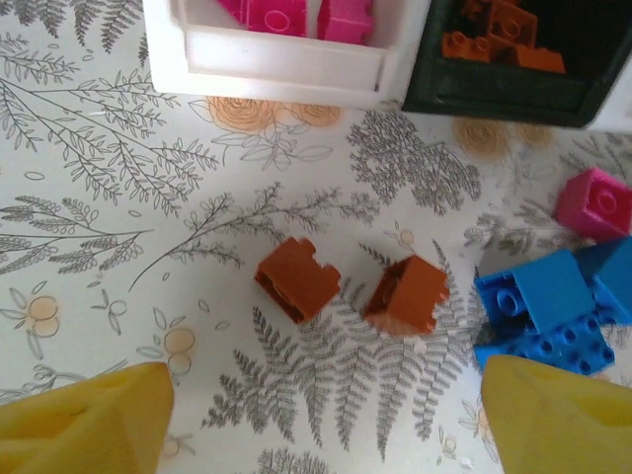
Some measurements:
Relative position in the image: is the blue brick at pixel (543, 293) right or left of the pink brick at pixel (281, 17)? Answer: right
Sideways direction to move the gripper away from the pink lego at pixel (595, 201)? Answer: left
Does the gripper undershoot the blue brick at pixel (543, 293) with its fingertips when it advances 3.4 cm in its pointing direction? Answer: yep
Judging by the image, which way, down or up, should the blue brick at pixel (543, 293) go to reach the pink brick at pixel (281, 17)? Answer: up
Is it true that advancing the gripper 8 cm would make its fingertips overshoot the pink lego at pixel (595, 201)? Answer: nope
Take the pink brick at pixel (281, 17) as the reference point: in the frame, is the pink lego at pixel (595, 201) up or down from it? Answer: down
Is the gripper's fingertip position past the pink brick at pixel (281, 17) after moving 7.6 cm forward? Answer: nope
